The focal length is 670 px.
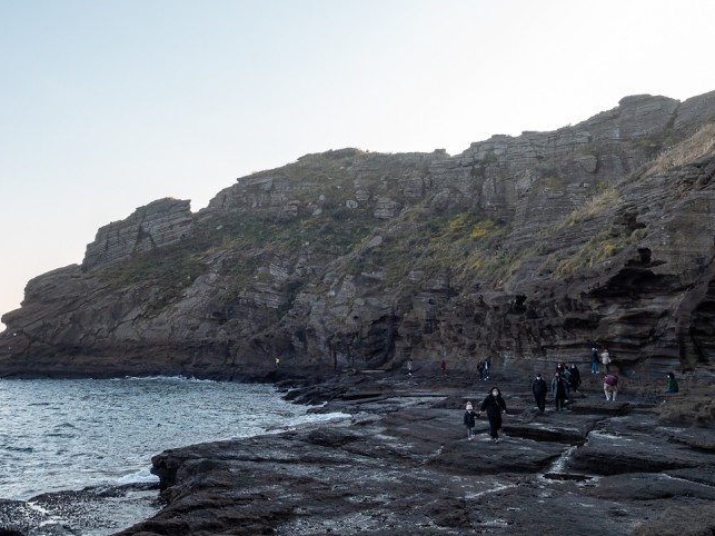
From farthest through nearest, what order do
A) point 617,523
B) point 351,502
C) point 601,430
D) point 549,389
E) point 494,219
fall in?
point 494,219 → point 549,389 → point 601,430 → point 351,502 → point 617,523

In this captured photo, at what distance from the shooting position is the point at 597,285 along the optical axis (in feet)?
116

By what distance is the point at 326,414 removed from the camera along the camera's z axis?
133ft

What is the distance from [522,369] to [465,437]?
23923 mm

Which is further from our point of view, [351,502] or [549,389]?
[549,389]

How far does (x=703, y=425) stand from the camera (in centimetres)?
2159

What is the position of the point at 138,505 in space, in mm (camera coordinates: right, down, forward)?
(-5670, 6101, 17775)

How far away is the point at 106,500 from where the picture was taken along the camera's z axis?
1801cm

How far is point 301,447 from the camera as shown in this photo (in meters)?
21.7

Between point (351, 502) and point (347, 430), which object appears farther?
point (347, 430)

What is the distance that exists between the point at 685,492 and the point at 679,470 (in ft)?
7.28

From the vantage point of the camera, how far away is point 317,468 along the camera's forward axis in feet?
61.4

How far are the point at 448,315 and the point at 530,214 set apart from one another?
48.8 feet

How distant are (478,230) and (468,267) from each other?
11.6 m

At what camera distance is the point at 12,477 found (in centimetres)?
2366

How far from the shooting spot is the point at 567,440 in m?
21.0

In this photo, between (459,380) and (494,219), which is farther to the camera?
(494,219)

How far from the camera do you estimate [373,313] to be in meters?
68.9

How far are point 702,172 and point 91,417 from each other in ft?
125

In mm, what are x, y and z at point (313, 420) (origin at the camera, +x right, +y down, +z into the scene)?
(-2376, 8059, 36348)

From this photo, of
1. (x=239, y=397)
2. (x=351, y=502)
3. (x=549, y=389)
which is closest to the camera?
(x=351, y=502)

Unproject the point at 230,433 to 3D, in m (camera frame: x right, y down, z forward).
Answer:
(-6.10, 7.87, 32.82)

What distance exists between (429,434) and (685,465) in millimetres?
8673
